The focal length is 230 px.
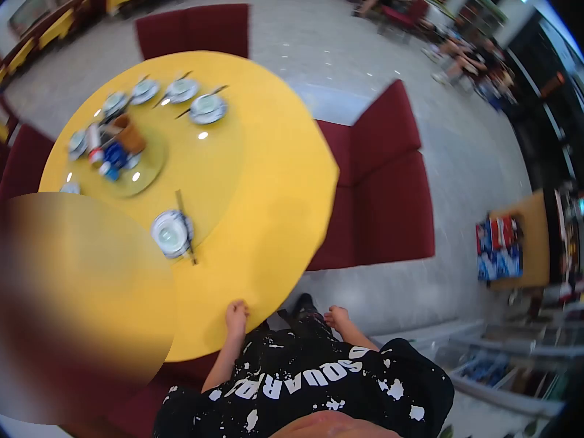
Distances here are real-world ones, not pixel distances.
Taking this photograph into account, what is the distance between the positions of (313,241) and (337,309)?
0.829 feet

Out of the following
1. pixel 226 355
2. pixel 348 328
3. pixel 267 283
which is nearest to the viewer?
pixel 226 355

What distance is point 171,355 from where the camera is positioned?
65.0 centimetres

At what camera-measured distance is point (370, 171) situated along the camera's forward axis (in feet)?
3.081

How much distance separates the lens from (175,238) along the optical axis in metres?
0.638

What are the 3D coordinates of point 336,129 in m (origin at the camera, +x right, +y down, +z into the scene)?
(0.296, -0.573, 1.362)

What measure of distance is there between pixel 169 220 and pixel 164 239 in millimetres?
69

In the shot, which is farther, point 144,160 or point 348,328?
point 144,160

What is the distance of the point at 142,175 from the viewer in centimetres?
355.9

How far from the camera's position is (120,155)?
0.671 metres

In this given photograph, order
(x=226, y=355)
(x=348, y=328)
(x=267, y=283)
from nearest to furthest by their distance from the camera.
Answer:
(x=226, y=355) < (x=348, y=328) < (x=267, y=283)

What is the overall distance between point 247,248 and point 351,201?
0.617 meters

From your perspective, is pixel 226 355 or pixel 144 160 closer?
pixel 226 355

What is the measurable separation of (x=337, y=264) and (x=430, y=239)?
512 millimetres

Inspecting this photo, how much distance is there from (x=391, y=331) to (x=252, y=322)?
141.6 centimetres

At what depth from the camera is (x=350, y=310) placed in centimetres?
155.7

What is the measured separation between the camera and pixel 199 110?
30.43 inches

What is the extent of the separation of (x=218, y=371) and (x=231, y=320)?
0.561ft

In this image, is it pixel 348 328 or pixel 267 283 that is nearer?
pixel 348 328

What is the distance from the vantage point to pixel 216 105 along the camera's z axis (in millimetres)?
777

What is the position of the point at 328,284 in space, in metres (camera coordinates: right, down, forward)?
(0.269, 0.474, 1.579)

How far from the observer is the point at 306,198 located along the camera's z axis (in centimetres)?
81.1

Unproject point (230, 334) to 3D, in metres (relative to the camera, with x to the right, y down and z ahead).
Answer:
(-0.171, 0.333, 0.571)
